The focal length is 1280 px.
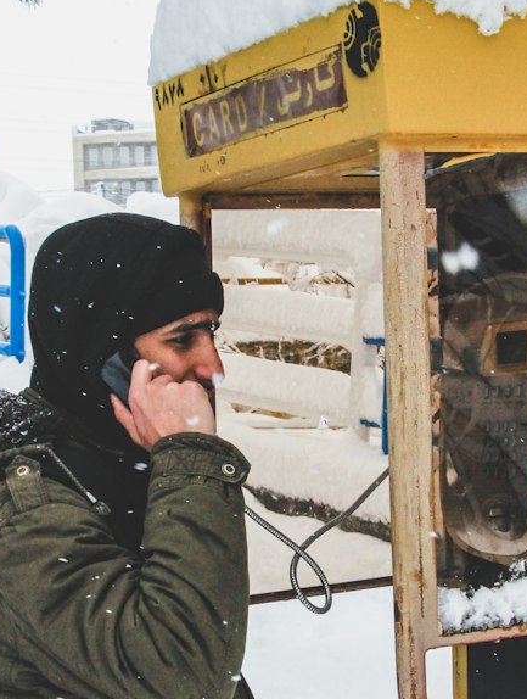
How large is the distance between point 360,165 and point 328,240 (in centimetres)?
71

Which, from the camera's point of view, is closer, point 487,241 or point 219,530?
point 219,530

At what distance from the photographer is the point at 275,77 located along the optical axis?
1595 mm

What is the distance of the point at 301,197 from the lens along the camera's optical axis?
234cm

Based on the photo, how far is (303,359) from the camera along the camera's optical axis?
3190mm

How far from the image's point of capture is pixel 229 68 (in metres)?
1.71

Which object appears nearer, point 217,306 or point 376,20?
point 376,20

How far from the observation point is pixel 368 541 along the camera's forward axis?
2622mm

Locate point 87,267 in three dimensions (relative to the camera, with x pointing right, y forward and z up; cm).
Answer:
(-21, 153, 9)

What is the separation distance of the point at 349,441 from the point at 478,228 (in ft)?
3.78

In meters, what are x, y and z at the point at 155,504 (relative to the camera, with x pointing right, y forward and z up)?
(-0.12, 1.41, -0.17)

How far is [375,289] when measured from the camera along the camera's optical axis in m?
2.73

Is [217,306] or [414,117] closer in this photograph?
[414,117]

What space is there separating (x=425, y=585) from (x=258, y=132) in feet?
2.03

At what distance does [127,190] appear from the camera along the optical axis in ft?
150

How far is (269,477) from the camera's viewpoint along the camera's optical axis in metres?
2.81

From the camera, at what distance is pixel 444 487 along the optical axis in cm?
169

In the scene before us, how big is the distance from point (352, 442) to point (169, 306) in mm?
1377

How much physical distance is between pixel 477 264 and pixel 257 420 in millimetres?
1233

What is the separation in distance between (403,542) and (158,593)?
0.98ft

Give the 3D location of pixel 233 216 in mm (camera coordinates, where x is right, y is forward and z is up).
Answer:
(-57, 2520, 256)
